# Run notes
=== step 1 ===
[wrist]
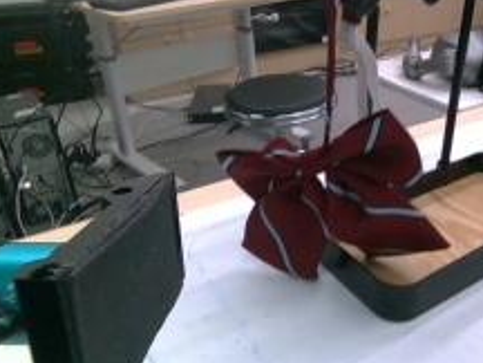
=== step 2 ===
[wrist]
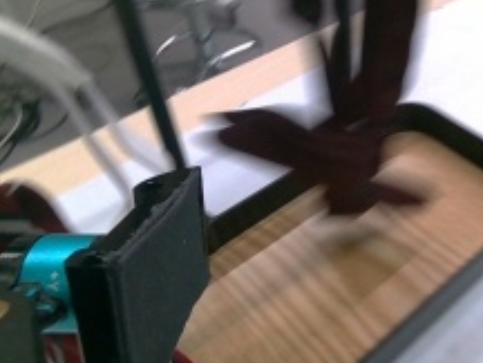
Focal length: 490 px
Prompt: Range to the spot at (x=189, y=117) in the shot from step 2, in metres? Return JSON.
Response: {"result_m": 0.37}

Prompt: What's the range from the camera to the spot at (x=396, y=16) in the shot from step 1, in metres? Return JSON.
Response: {"result_m": 2.95}

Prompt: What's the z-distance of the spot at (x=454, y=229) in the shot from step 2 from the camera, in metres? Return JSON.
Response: {"result_m": 0.23}

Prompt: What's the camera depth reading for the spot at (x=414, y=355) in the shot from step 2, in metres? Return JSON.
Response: {"result_m": 0.20}

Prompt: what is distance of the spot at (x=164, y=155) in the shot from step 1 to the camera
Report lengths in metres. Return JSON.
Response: {"result_m": 2.05}

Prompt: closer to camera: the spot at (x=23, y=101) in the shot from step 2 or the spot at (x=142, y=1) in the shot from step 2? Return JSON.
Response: {"result": "spot at (x=142, y=1) in the shot from step 2"}

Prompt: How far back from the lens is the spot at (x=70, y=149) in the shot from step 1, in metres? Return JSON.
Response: {"result_m": 2.01}

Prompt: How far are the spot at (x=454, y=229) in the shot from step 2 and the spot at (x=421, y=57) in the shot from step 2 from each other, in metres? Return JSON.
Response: {"result_m": 0.17}

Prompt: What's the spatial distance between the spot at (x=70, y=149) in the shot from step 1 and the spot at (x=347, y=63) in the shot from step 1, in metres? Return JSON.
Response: {"result_m": 1.76}

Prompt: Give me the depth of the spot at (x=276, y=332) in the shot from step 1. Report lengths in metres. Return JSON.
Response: {"result_m": 0.30}

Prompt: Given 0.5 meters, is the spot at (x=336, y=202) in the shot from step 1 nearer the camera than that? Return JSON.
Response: {"result": true}

